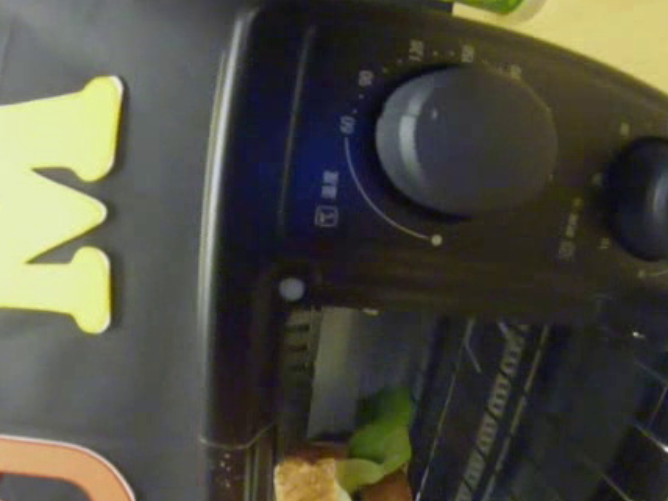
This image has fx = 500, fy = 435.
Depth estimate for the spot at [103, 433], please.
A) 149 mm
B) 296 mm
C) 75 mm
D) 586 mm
D

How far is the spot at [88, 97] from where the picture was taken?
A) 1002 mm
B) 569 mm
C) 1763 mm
B

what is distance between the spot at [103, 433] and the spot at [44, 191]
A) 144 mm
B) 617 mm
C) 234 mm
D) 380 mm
D

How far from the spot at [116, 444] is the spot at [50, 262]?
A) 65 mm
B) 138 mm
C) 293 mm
C

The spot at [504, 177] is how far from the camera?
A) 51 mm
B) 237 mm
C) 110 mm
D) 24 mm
C

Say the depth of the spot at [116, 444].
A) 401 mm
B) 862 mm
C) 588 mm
C

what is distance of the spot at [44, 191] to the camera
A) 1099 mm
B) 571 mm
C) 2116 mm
B

